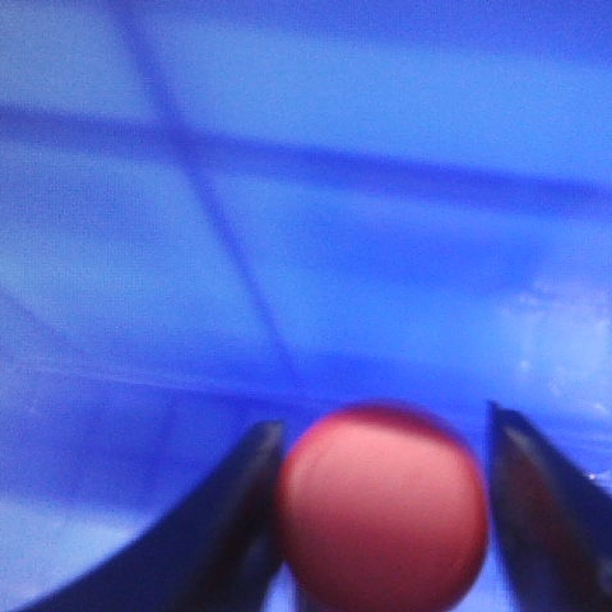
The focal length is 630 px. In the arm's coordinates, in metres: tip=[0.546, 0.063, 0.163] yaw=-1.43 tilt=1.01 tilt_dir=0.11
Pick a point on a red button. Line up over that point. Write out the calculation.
Red button: pixel (383, 497)
Where the gripper would land: (391, 463)
Error right in the picture ≈ -0.001 m
Error up in the picture ≈ -0.010 m
Picture right, in the arm's axes = (cos(yaw), sin(yaw)) = (cos(-1.43), sin(-1.43)) = (0.140, -0.990)
Picture up, in the arm's axes = (-sin(yaw), cos(yaw)) = (0.990, 0.140)
Move = error right × picture right + error up × picture up = -0.001 × (0.140, -0.990) + (-0.010) × (0.990, 0.140) = (-0.010, 0.000) m
Goal = tip + move = (0.546, 0.063) + (-0.010, 0.000) = (0.536, 0.063) m
Distance to move = √((-0.010)² + 0.000²) = 0.010 m
Already lined up (within 0.02 m)? 0.010 < 0.02, so yes
